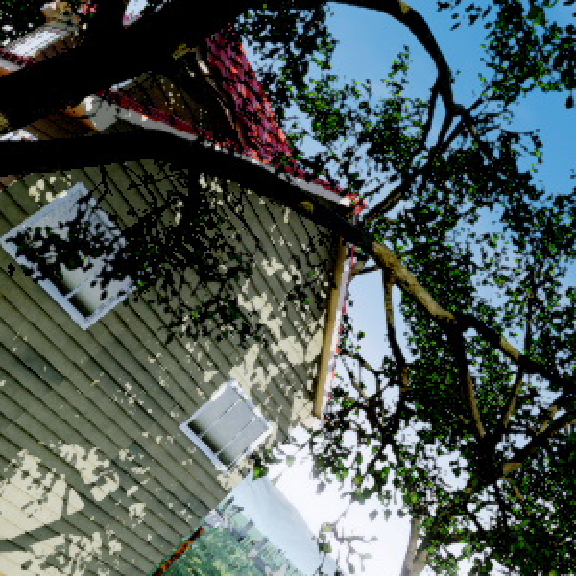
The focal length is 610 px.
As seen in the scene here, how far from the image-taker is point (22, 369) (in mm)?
10019

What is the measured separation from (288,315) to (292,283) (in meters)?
0.72

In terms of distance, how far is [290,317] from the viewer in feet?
42.2

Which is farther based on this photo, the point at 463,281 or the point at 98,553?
the point at 463,281

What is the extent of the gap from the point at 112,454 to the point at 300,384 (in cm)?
421

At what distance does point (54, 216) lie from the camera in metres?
9.48

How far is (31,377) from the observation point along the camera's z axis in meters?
10.2

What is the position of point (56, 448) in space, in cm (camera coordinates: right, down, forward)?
(-384, 272, 1087)

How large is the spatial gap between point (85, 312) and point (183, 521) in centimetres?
552

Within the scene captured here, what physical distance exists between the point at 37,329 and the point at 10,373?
2.56 ft

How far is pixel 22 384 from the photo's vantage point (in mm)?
10116

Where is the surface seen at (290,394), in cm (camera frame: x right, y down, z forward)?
(14, 238, 1373)

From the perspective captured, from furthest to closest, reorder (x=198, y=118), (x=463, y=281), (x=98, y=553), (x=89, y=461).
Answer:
1. (x=463, y=281)
2. (x=98, y=553)
3. (x=89, y=461)
4. (x=198, y=118)

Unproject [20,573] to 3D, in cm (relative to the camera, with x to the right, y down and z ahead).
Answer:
(-465, 504, 1139)

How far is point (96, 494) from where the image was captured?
38.4 feet

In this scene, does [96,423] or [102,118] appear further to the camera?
[96,423]

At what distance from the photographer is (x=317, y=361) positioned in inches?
544

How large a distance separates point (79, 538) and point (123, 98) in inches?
314

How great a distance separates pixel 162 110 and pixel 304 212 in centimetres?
590

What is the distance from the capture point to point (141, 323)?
1091 centimetres

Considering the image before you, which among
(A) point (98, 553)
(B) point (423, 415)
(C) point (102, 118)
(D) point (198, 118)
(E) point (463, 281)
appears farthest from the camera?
(E) point (463, 281)

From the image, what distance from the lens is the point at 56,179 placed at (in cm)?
924

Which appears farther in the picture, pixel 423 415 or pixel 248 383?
pixel 248 383
